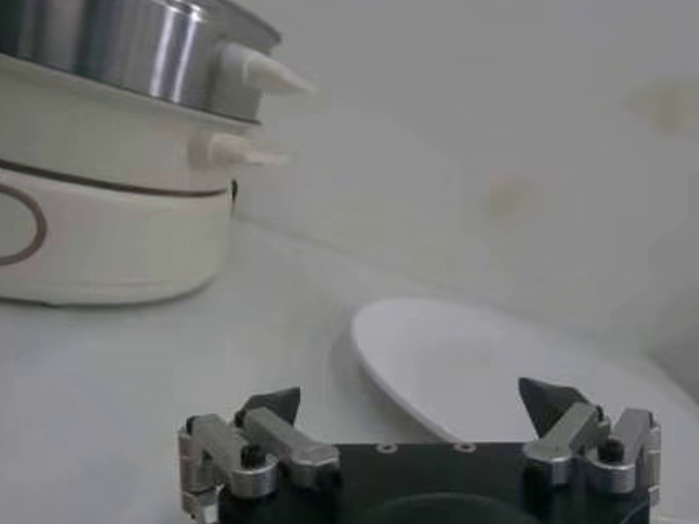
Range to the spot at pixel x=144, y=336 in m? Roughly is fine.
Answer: 0.38 meters
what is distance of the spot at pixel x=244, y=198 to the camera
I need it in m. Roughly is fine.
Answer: 0.77 meters
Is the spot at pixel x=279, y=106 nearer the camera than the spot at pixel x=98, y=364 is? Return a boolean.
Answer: false
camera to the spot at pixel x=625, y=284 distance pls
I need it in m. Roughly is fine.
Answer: 0.73 meters
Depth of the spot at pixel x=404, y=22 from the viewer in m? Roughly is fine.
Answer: 0.69 meters
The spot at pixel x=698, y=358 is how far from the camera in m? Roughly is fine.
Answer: 0.75 meters
